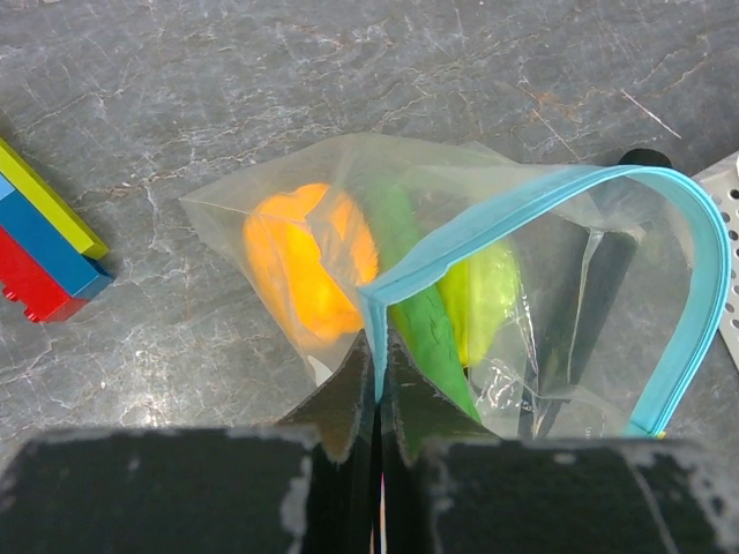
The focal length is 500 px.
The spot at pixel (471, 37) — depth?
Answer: about 38.2 cm
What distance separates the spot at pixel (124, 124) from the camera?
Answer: about 32.1 cm
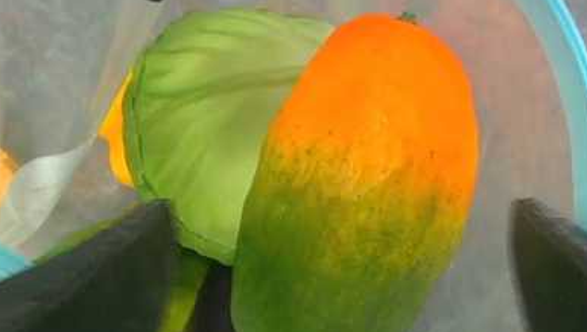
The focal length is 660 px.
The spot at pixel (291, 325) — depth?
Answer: about 17.9 cm
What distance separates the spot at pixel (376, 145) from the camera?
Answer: about 16.0 cm
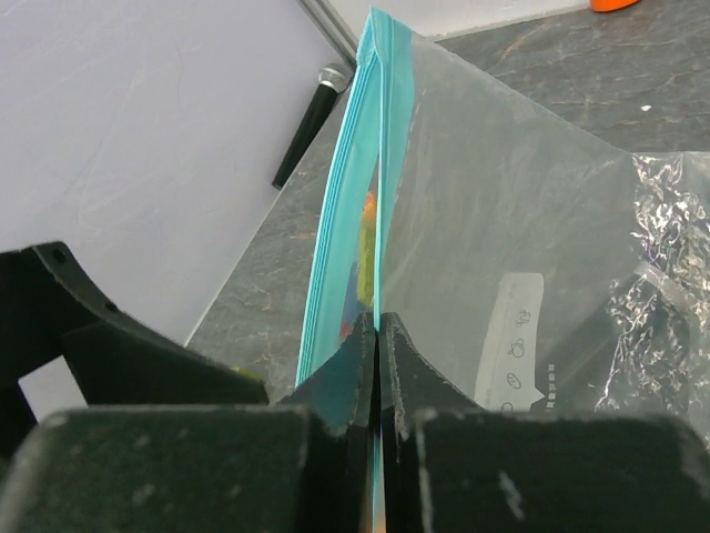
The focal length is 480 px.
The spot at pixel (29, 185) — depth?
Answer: about 58.4 cm
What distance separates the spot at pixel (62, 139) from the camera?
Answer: about 59.6 cm
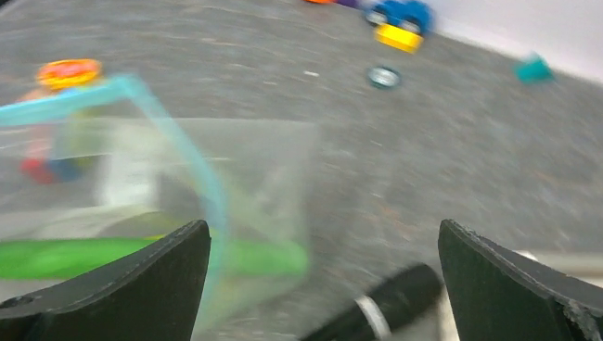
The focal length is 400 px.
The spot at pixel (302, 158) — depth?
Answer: about 45.5 cm
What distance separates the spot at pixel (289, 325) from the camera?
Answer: about 35.7 cm
